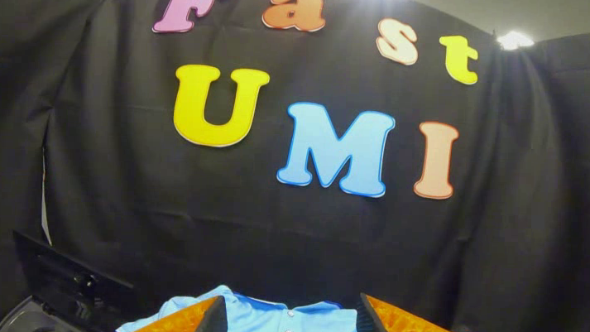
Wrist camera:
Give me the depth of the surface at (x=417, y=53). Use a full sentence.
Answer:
The z-distance from the camera to the surface at (x=417, y=53) is 0.856 metres.
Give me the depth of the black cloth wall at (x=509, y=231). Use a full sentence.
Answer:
The z-distance from the camera to the black cloth wall at (x=509, y=231) is 0.660 metres.
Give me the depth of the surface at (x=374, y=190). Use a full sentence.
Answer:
The z-distance from the camera to the surface at (x=374, y=190) is 0.844 metres.
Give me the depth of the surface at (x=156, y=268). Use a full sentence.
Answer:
The z-distance from the camera to the surface at (x=156, y=268) is 0.798 metres.
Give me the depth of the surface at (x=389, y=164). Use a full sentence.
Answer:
The z-distance from the camera to the surface at (x=389, y=164) is 0.845 metres.
